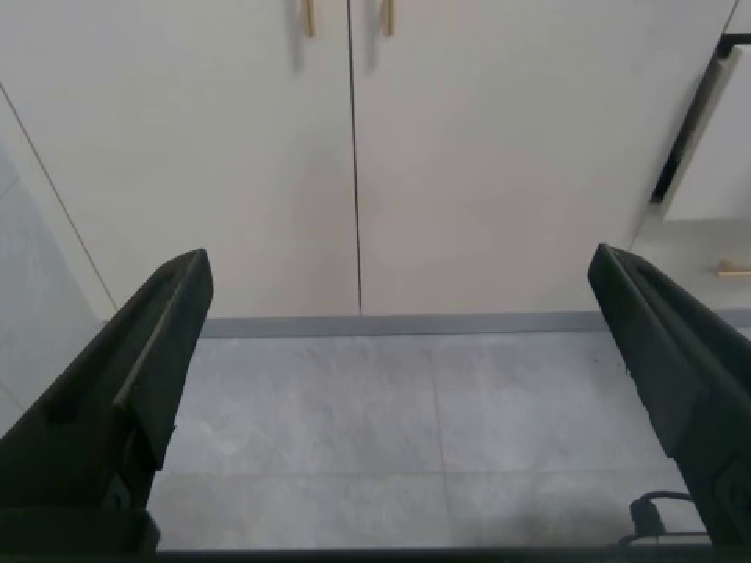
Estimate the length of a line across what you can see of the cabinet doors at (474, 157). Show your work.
Actual size ≈ 39.2 cm
Edges: (357, 157), (664, 157)
Size in the image = 664 − 357 = 307 px
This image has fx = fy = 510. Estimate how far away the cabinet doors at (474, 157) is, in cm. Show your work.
Depth = focal length × actual size ÷ size in the image = 510 × 39.2 ÷ 307 = 65.1 cm
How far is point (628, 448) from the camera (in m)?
0.809
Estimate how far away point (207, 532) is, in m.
0.726
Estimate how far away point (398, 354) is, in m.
0.956
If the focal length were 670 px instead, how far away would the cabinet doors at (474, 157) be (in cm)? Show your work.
Depth = focal length × actual size ÷ size in the image = 670 × 39.2 ÷ 307 = 85.6 cm
